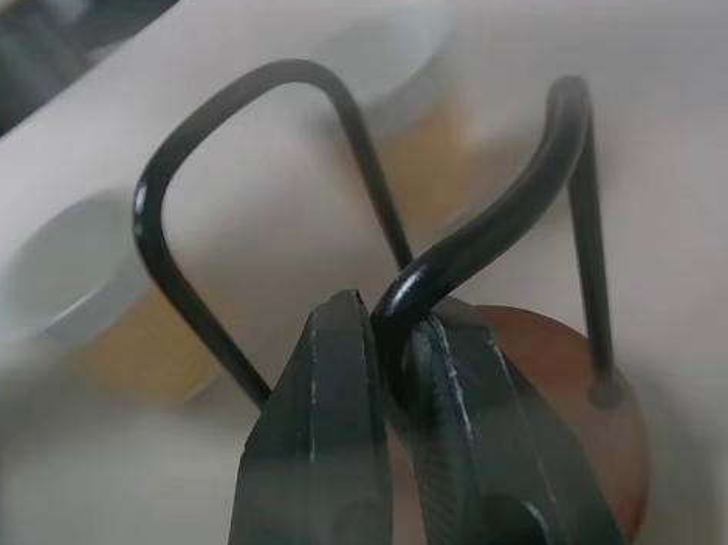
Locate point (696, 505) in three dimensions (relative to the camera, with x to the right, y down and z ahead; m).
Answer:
(0.095, 0.067, 0.183)

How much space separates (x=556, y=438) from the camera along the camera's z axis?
0.223 feet

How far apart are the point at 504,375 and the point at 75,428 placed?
0.919ft

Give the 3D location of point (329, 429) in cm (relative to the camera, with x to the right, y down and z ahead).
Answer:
(-0.4, 1.7, 6.5)

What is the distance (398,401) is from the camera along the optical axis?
0.086m

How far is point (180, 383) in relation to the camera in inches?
10.77

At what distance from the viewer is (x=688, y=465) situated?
0.190 m

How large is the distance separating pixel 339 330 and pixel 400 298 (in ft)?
0.037

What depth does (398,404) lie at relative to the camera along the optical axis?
8.6 cm

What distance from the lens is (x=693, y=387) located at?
202mm

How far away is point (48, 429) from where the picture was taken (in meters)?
0.301

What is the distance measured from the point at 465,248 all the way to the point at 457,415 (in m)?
0.027

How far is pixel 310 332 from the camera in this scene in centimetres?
7.9

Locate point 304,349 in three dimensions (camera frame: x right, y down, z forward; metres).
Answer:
(-0.008, 0.010, 0.076)

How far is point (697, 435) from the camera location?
0.637ft
